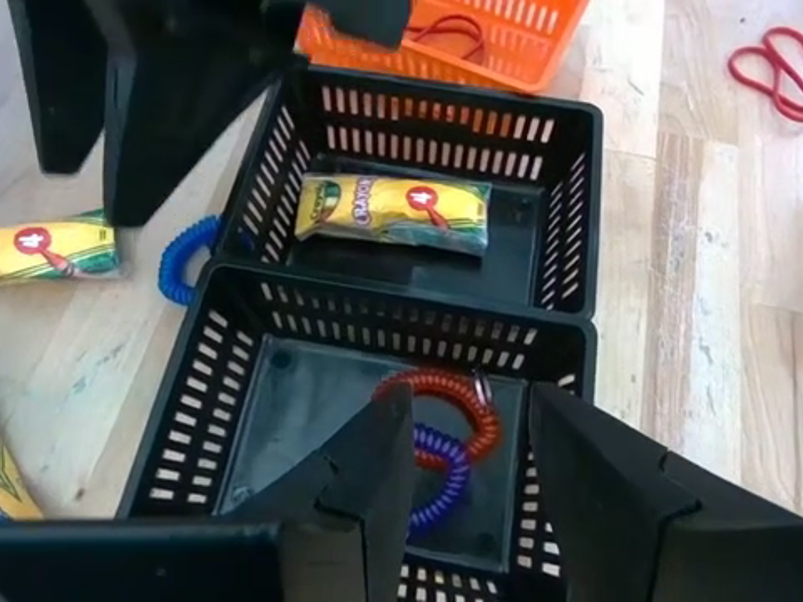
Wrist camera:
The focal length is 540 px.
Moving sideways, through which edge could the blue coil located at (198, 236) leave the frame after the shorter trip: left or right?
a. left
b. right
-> a. left
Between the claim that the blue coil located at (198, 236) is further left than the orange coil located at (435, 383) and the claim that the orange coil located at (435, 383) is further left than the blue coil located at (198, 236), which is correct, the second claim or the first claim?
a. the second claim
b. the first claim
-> b. the first claim
